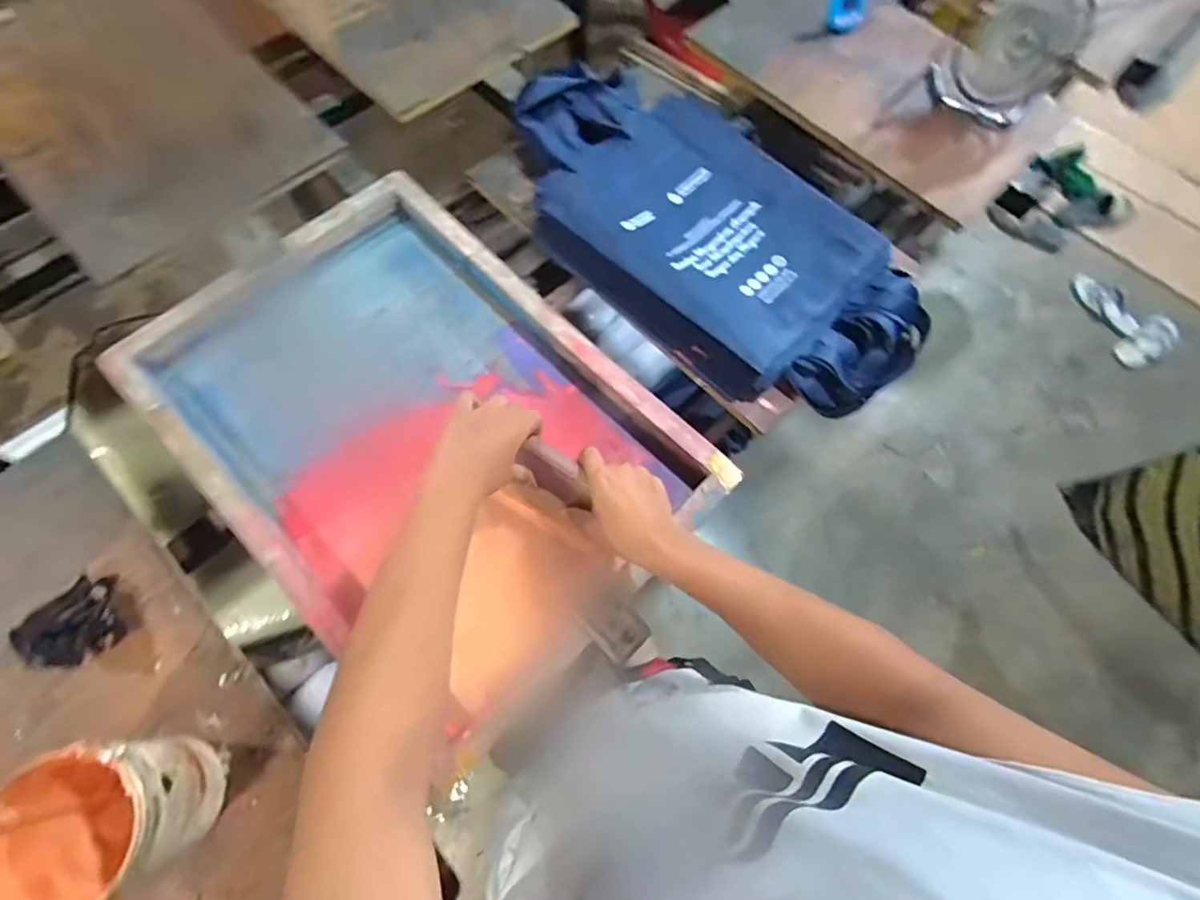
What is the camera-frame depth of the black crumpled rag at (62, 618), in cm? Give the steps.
Opposite edges: (14, 652), (118, 578)
Actual size across the line of sight ≈ 13.1 cm
Size in pixels = √((118 − 14)² + (652 − 578)²) = 128 px
Focal length ≈ 530 px
Distance = focal length × actual size ÷ size in pixels = 530 × 13.1 ÷ 128 = 54.2 cm
